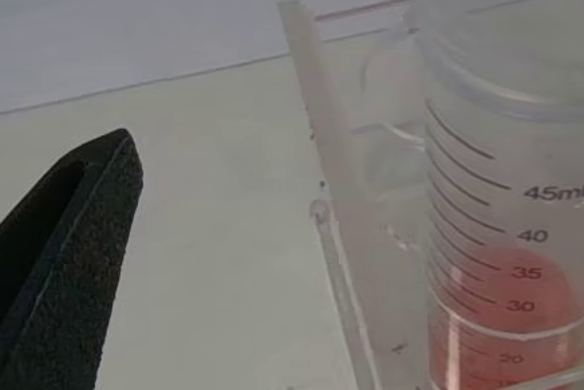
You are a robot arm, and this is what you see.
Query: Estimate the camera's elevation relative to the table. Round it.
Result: ~18cm
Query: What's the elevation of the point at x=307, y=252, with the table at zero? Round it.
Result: ~0cm
